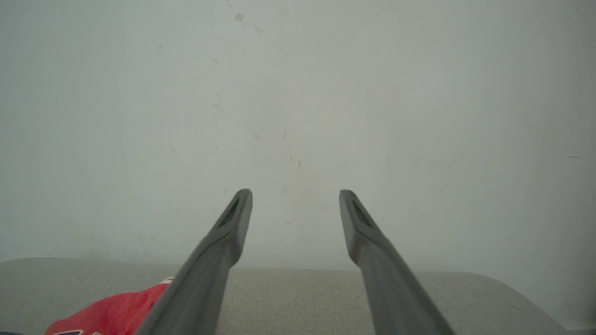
Is pixel <92, 26> farther from the camera than pixel <361, 229>, or is it the other way around?
pixel <92, 26>
Is pixel <385, 28> farther from the camera than pixel <212, 311>, or is it the other way around?
pixel <385, 28>
please estimate depth for pixel <327, 201>
about 54.1 centimetres
What's the camera's distance to pixel <454, 226>?
about 53.5 centimetres
